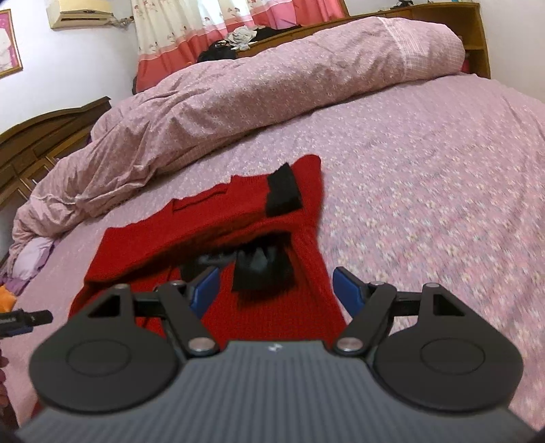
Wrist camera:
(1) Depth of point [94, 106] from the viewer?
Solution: 1.591 m
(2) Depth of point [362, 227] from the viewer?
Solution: 0.260 m
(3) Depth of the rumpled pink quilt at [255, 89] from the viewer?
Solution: 0.576 m
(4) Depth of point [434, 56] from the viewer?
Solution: 0.532 m
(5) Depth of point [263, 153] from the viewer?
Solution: 0.530 m
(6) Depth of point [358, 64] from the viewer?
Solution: 0.559 m
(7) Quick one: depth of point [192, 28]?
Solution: 2.054 m
